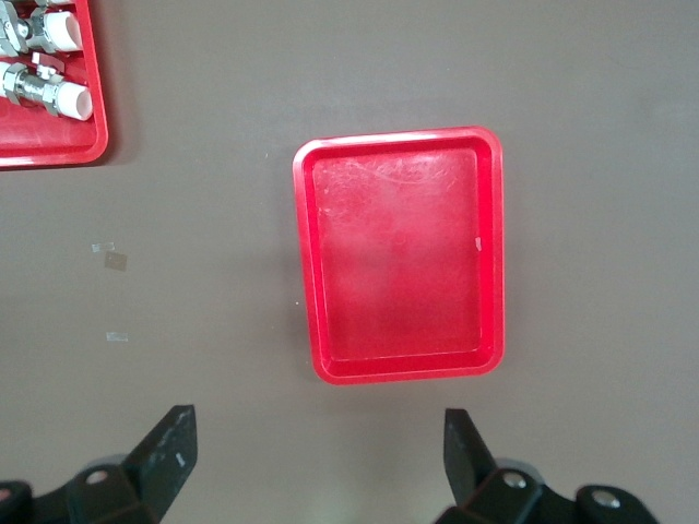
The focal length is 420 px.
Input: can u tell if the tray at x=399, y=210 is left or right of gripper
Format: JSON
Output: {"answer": "right"}
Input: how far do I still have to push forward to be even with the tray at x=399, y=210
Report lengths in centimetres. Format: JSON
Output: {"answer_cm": 41.7}
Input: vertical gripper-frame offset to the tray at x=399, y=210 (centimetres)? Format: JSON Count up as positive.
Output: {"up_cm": 8.4}
